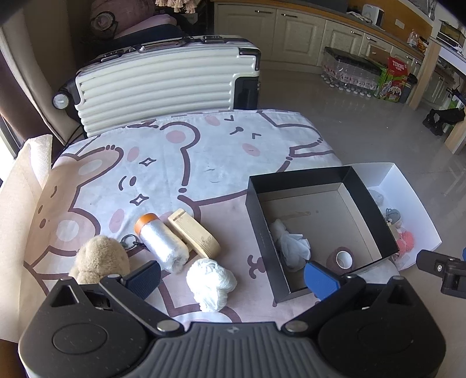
**Question:** camera to the cloth at pixel <204, 151> distance pls
Use a full sentence.
**Answer:** The distance from the camera to the cloth at pixel <204, 151> comes out to 45.3 cm.

**Question:** how wide would u say the white yarn ball at pixel <211, 281> is
Use a full sentence.
**Answer:** The physical width of the white yarn ball at pixel <211, 281> comes out to 6.5 cm.

**Question:** How far does the camera sit from the white rag at pixel <291, 244>? Use a full sentence.
**Answer:** The white rag at pixel <291, 244> sits 28.3 cm from the camera.

**Question:** Distance between the wood block at pixel <194, 233> and the plush bear at pixel <99, 259> please
Use a full sentence.
**Answer:** The distance from the wood block at pixel <194, 233> to the plush bear at pixel <99, 259> is 13.6 cm.

